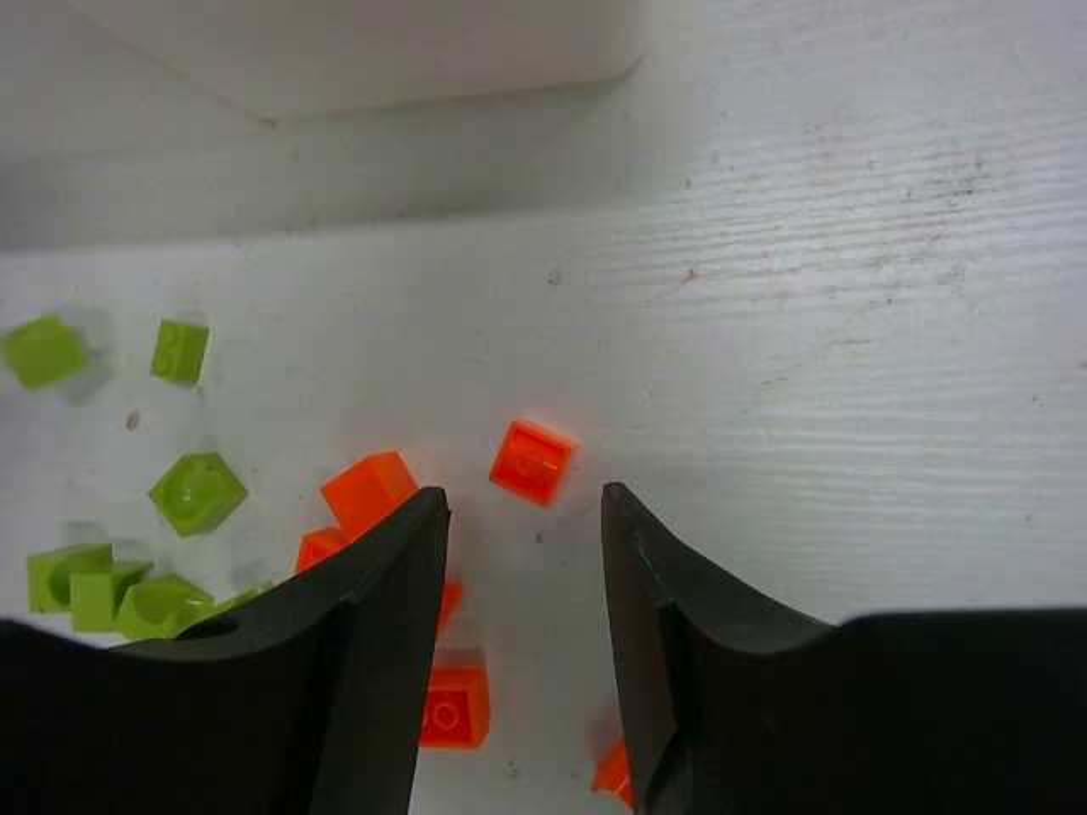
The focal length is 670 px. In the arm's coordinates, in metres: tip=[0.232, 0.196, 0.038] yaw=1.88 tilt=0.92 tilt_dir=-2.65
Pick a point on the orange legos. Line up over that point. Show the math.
Orange legos: pixel (532, 460)
Going straight down, the gripper lands at: (534, 495)
Error right in the picture ≈ -0.001 m
Error up in the picture ≈ 0.008 m
Picture right, in the arm's axes = (cos(yaw), sin(yaw)) = (cos(1.88), sin(1.88)) = (-0.304, 0.953)
Picture up, in the arm's axes = (-sin(yaw), cos(yaw)) = (-0.953, -0.304)
Move = error right × picture right + error up × picture up = -0.001 × (-0.304, 0.953) + 0.008 × (-0.953, -0.304) = (-0.007, -0.003) m
New position = tip + move = (0.232, 0.196) + (-0.007, -0.003) = (0.225, 0.193) m
Length of the move = √((-0.007)² + (-0.003)²) = 0.008 m
Already lined up (within 0.02 m)? 0.008 < 0.02, so yes
